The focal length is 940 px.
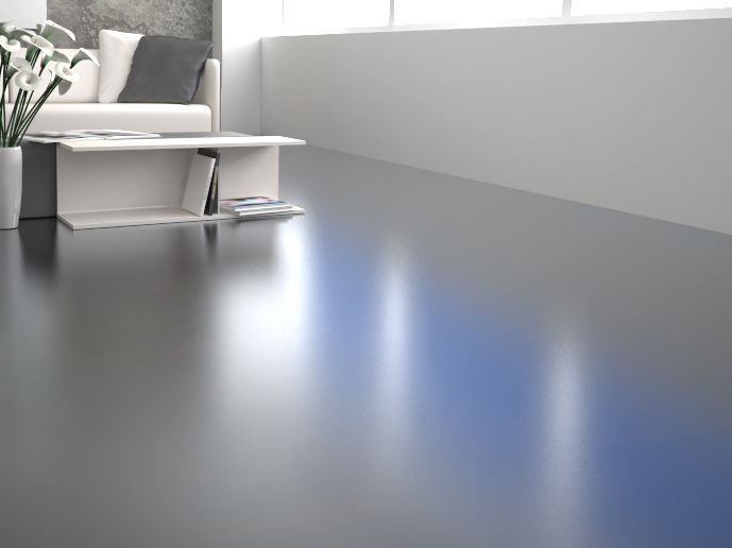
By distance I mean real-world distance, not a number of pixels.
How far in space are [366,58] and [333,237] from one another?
10.4ft

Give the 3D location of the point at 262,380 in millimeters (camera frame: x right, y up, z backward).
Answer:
(-211, -215, -1989)

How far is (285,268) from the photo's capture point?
9.91 feet

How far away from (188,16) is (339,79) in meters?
2.07

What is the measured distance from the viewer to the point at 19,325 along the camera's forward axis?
236 centimetres

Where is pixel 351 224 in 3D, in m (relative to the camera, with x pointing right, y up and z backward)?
(-0.06, 0.20, -3.82)

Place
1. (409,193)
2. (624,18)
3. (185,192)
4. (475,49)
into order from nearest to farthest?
(185,192) < (624,18) < (409,193) < (475,49)

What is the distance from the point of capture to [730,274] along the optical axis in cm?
301

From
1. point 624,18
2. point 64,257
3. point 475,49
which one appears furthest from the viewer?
point 475,49

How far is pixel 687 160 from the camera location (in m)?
3.88

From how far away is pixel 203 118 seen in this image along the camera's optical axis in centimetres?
567

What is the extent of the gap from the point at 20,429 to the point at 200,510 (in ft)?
1.55

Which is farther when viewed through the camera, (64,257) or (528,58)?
(528,58)

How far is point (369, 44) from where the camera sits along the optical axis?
6347mm

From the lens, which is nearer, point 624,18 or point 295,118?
point 624,18

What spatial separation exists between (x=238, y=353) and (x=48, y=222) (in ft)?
6.28

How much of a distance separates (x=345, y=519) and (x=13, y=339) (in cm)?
117

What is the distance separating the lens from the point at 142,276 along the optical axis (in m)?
2.88

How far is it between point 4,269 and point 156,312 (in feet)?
2.44

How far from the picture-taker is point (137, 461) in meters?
1.61

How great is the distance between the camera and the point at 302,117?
749 cm

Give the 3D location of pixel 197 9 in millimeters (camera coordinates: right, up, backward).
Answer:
(-1507, 2343, -8138)

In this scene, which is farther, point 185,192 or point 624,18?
point 624,18
